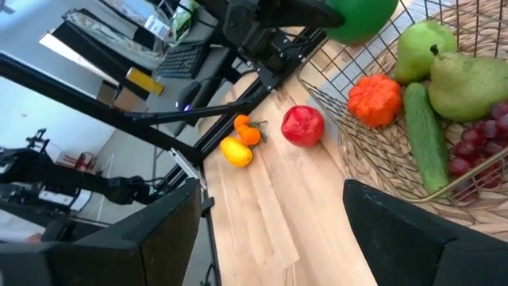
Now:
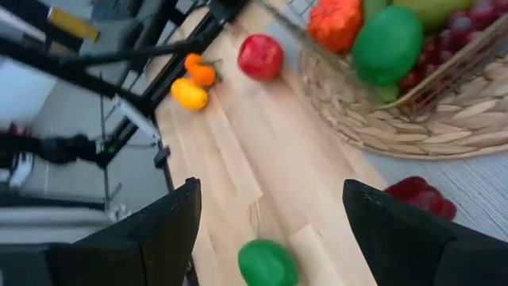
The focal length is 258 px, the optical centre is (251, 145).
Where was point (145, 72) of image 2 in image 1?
[198, 126]
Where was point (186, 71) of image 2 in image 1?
[234, 128]
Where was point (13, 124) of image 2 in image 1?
[82, 156]
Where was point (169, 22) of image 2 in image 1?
[224, 81]
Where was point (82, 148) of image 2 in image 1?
[137, 187]
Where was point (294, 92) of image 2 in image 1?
[333, 160]
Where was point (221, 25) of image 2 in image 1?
[268, 90]
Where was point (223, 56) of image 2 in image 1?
[268, 118]
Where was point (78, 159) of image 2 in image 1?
[133, 201]
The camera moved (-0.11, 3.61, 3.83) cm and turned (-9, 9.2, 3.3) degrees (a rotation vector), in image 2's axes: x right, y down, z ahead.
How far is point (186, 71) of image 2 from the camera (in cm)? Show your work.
In image 1: (234, 128)
Lens distortion: small
Corrected for the turn = (234, 128) rotated by (9, -9.2, -3.3) degrees = (188, 88)
Disparity in y = 88 - 71 = 17 px
Pixels from centre = 88 - 145 = -57 px
Depth = (focal length * move down - pixels from centre * move ahead) / disparity = (258 * 3.61 - (-57) * 3.83) / 17 = (931.38 - (-218.31)) / 17 = 1149.69 / 17 = 67.6 cm
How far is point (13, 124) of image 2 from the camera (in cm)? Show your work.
In image 1: (82, 156)
Lens distortion: small
Corrected for the turn = (82, 156) rotated by (9, -9.2, -3.3) degrees = (14, 126)
Disparity in y = 126 - 124 = 2 px, too small to triangulate
Depth ~ 469.7 cm
